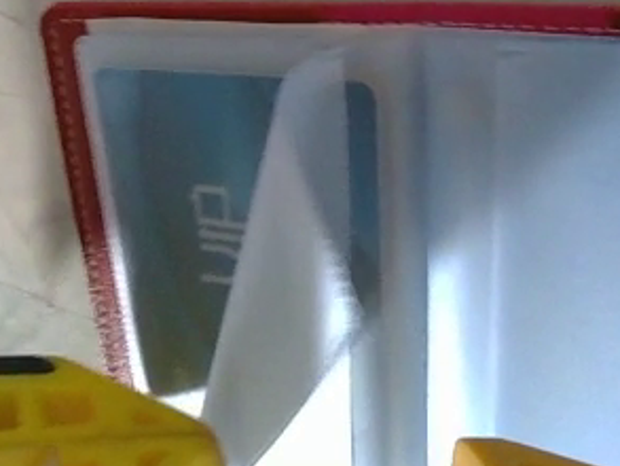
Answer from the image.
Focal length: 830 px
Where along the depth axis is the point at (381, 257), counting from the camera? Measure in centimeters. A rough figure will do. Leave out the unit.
14
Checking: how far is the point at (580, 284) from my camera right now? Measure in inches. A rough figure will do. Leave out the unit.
5
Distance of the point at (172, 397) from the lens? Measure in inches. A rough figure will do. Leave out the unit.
7
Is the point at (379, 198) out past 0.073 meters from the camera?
yes
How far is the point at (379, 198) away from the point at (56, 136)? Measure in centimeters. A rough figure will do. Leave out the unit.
8
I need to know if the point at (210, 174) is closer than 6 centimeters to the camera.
no
